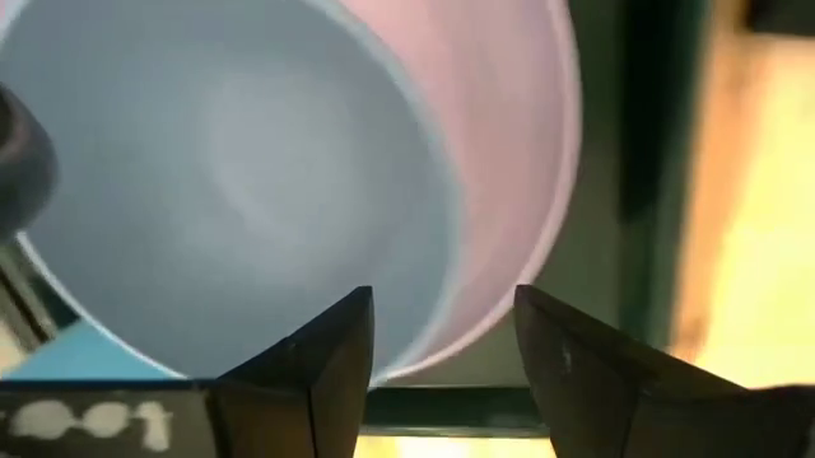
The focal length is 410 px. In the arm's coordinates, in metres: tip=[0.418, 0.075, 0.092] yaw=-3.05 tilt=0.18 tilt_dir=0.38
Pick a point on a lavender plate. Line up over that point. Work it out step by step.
Lavender plate: pixel (511, 127)
Spot straight below the gripper: (462, 214)
Offset right in the image ≈ 0.017 m
Offset up in the image ≈ 0.038 m
Image right, in the arm's axes = (cos(yaw), sin(yaw)) = (cos(-3.05), sin(-3.05)) = (-0.996, -0.091)
Image up, in the arm's axes = (-sin(yaw), cos(yaw)) = (0.091, -0.996)
Move = offset right * image right + offset up * image up = 0.017 * (-0.996, -0.091) + 0.038 * (0.091, -0.996) = (-0.013, -0.039) m
New position = tip + move = (0.418, 0.075) + (-0.013, -0.039) = (0.405, 0.036) m
Distance to move = sqrt((-0.013)^2 + (-0.039)^2) = 0.041 m
Lined up to begin with (within 0.02 m)? 0.041 >= 0.02, so no
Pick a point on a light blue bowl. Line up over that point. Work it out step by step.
Light blue bowl: pixel (229, 166)
Spot straight below the gripper: (462, 214)
Offset right in the image ≈ -0.110 m
Offset up in the image ≈ 0.015 m
Image right, in the arm's axes = (cos(yaw), sin(yaw)) = (cos(-3.05), sin(-3.05)) = (-0.996, -0.091)
Image up, in the arm's axes = (-sin(yaw), cos(yaw)) = (0.091, -0.996)
Move = offset right * image right + offset up * image up = -0.110 * (-0.996, -0.091) + 0.015 * (0.091, -0.996) = (0.111, -0.005) m
New position = tip + move = (0.418, 0.075) + (0.111, -0.005) = (0.529, 0.070) m
Distance to move = sqrt(0.111^2 + (-0.005)^2) = 0.111 m
Lined up to begin with (within 0.02 m)? 0.111 >= 0.02, so no
